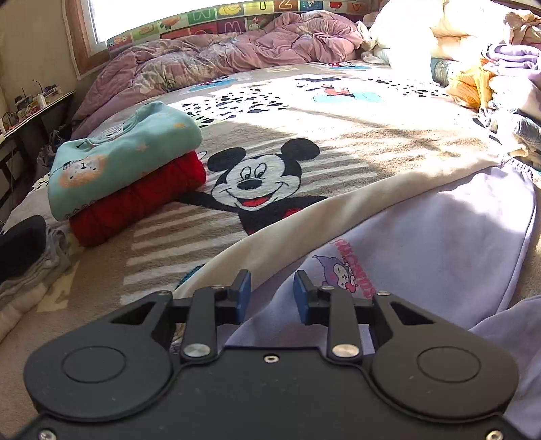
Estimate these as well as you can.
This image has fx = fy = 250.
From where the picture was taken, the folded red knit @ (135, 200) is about 10.7 in away.
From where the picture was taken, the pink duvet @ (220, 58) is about 41.2 in away.
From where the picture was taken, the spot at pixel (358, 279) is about 7.2 in away.
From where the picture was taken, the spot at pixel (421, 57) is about 28.0 in away.
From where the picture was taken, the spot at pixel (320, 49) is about 42.5 in away.
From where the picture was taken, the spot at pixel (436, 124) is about 16.6 in away.
